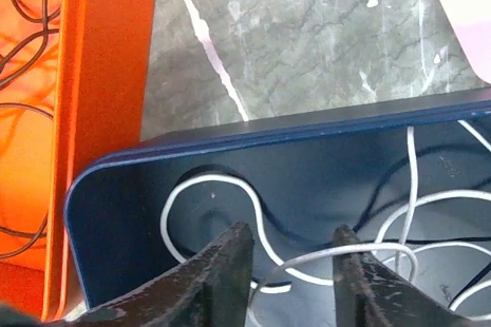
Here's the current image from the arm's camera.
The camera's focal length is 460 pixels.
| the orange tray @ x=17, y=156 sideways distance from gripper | Left: 13.1 centimeters. |
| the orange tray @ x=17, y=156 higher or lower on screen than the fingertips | Higher. |
